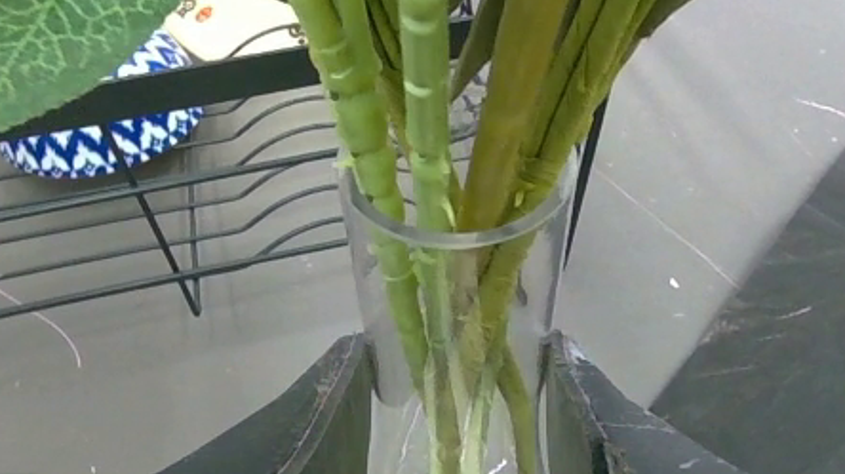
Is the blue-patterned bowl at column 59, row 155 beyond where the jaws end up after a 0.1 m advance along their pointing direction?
Yes.
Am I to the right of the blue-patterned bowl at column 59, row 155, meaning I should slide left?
Yes.
